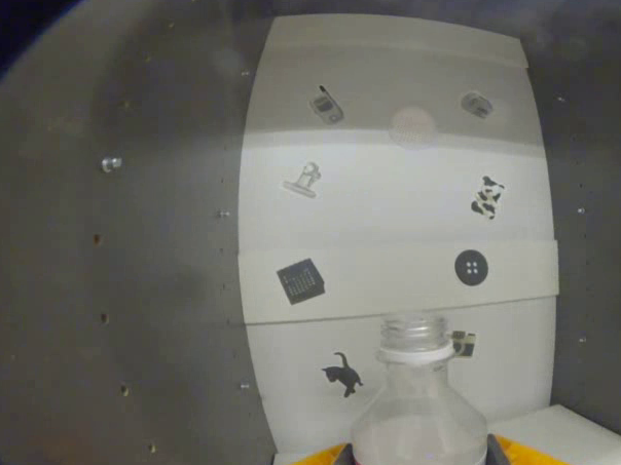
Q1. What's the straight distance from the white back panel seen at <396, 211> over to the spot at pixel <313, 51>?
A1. 26.6 centimeters

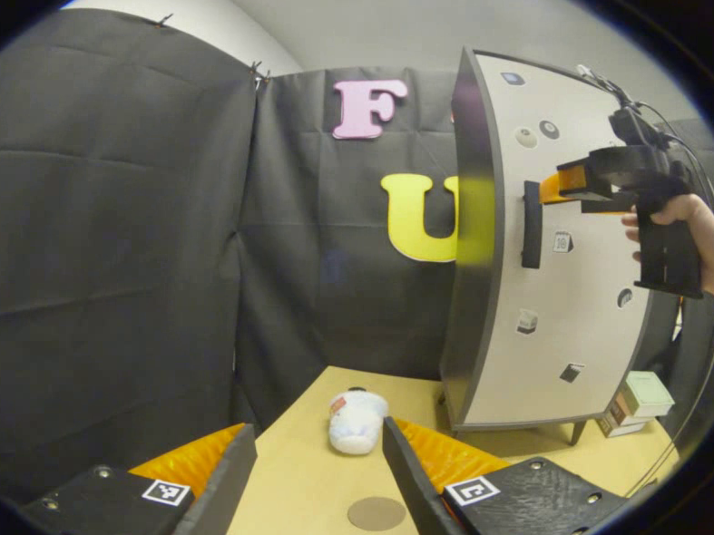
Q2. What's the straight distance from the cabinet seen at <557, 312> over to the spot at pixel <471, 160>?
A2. 38.6 centimeters

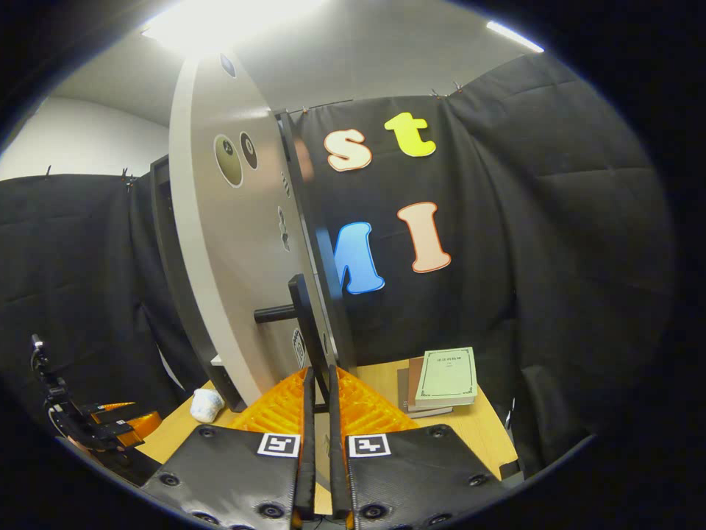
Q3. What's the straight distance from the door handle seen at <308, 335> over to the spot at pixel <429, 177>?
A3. 98.9 centimeters

